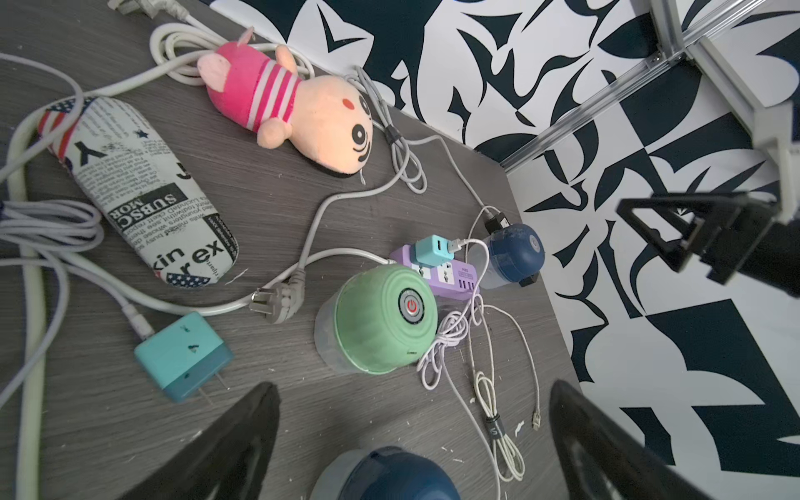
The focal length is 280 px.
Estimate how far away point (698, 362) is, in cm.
54.2
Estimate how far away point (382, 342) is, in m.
0.213
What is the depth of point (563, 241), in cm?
75.0
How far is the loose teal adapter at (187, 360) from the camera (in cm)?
18.5
